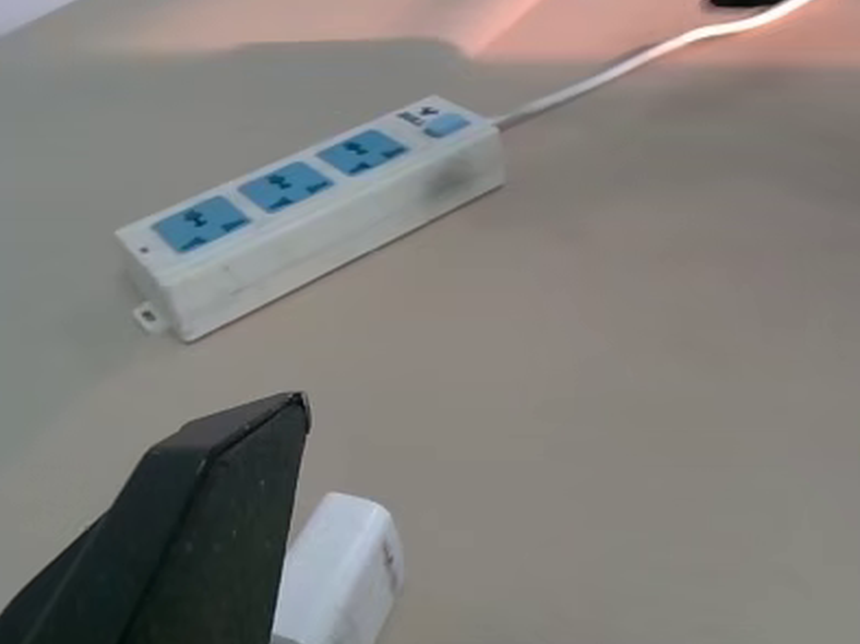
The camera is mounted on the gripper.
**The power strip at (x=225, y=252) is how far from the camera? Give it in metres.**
0.346 metres

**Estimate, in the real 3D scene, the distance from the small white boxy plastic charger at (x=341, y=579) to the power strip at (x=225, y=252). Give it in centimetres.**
17.6 centimetres

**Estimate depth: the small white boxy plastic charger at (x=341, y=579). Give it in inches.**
8.6 inches

